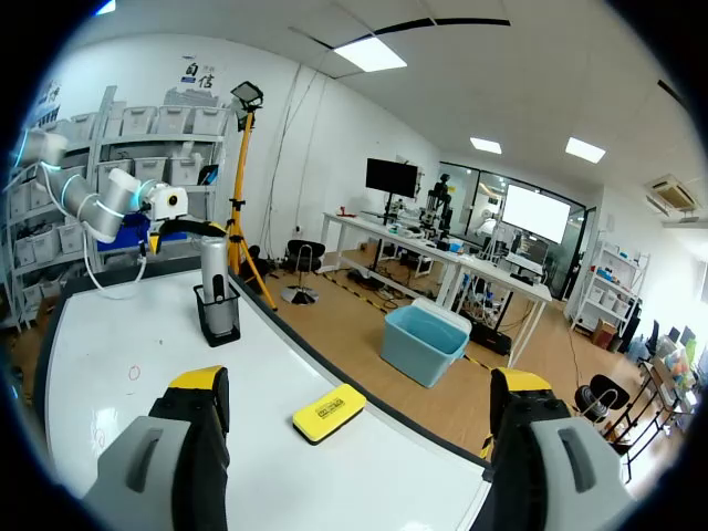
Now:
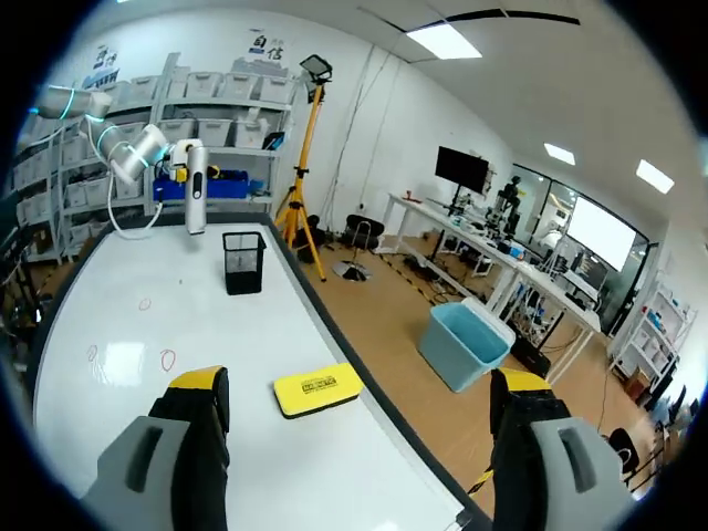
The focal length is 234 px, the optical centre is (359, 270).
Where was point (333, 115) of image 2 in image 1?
[263, 141]
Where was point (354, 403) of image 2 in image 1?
[362, 415]
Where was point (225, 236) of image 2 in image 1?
[196, 288]
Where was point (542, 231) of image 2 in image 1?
[477, 222]
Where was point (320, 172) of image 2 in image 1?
[254, 200]
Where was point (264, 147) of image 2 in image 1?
[200, 183]
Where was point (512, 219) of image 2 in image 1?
[446, 215]
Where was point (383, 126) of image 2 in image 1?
[311, 146]
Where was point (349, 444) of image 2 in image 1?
[371, 449]
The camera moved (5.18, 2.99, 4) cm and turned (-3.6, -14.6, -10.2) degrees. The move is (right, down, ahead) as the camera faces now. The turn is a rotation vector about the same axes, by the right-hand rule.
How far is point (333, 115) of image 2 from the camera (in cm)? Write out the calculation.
Match in image 1: (263, 141)
Lens distortion: too large to triangulate
Estimated depth: about 217.9 cm
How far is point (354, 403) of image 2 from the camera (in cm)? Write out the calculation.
Match in image 1: (362, 415)
Lens distortion: too large to triangulate
Estimated depth: about 27.7 cm
